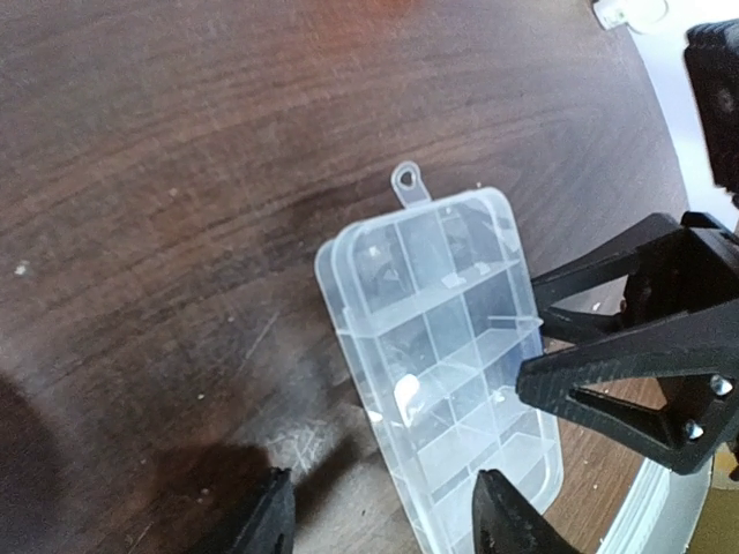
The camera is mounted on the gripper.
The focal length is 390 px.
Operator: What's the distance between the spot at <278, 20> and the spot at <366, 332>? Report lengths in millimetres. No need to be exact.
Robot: 101 mm
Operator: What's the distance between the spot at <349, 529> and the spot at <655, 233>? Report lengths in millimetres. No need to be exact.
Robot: 154 mm
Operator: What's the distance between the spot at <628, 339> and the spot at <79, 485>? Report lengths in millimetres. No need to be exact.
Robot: 151 mm
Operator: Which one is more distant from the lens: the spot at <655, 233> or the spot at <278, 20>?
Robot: The spot at <655, 233>
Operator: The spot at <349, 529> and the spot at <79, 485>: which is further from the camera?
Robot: The spot at <349, 529>
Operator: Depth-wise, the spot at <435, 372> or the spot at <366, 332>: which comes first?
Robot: The spot at <366, 332>
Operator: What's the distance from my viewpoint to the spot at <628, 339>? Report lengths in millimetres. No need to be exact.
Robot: 95 mm
